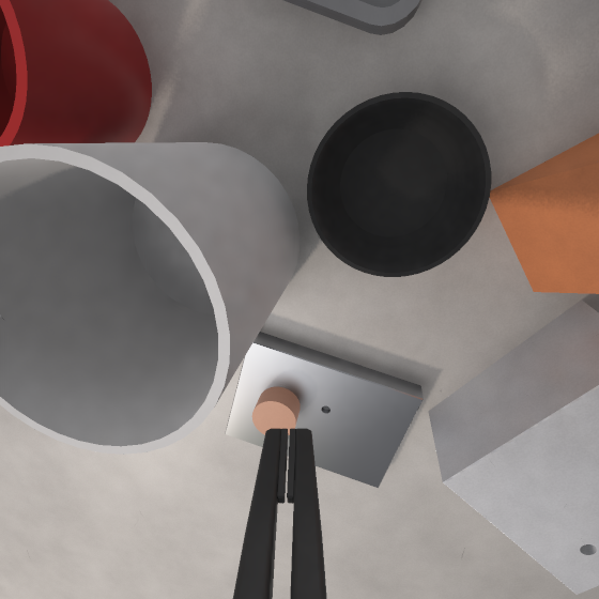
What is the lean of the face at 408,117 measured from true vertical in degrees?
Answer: 34
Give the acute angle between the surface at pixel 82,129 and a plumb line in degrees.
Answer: 0
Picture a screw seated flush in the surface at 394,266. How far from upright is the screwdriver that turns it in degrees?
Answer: 83
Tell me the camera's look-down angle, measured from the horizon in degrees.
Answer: 66
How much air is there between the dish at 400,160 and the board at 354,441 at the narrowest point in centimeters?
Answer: 5.8
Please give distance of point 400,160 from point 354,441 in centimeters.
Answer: 14.1
